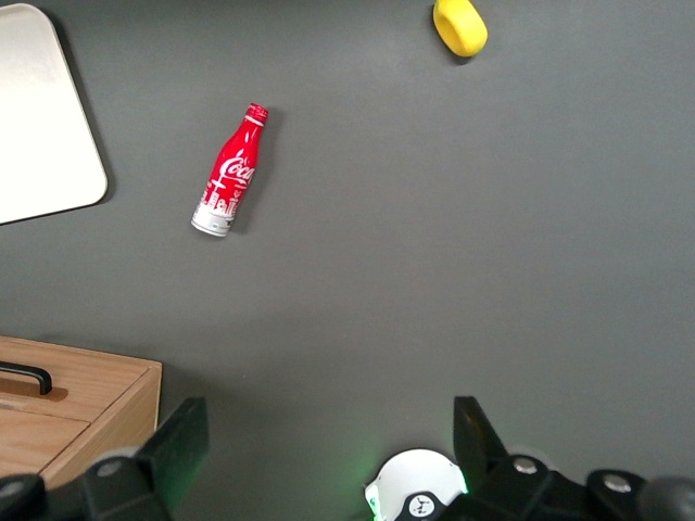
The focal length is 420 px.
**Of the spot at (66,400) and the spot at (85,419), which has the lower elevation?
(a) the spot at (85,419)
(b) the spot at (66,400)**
(b) the spot at (66,400)

